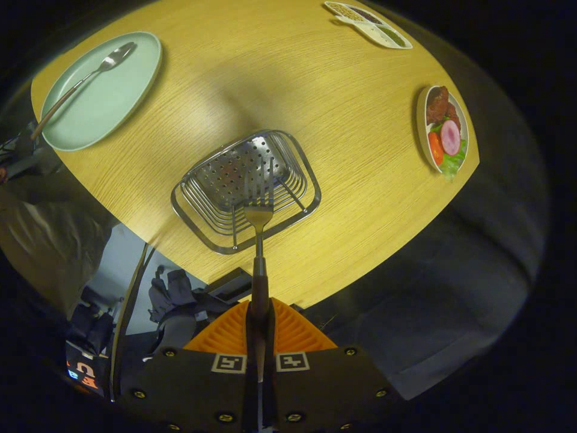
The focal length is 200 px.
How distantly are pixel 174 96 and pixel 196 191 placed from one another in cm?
14.0

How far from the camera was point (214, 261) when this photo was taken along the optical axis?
0.948 feet

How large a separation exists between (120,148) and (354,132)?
304 millimetres

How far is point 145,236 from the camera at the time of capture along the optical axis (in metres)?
0.238

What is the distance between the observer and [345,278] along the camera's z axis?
387 millimetres

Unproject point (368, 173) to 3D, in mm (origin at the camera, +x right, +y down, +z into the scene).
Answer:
(117, -71, 265)

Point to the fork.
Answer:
[259,240]

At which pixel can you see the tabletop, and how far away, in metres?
[257,90], 0.179 metres

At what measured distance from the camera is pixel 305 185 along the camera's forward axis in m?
0.250

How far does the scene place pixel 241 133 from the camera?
0.668 feet

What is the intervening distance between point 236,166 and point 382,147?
0.206 m

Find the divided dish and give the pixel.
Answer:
(369, 23)

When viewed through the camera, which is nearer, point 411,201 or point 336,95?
point 336,95

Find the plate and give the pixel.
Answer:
(104, 96)

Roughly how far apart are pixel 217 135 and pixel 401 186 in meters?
0.289

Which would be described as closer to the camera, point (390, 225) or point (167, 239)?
point (167, 239)

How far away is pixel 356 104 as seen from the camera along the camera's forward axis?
208mm

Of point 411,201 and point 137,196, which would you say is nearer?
point 137,196

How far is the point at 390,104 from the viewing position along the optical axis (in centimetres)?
21.2

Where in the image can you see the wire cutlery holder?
(245, 189)

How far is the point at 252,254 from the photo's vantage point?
29.5 centimetres

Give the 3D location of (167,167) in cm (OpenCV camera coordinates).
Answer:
(-14.4, -7.1, 20.1)
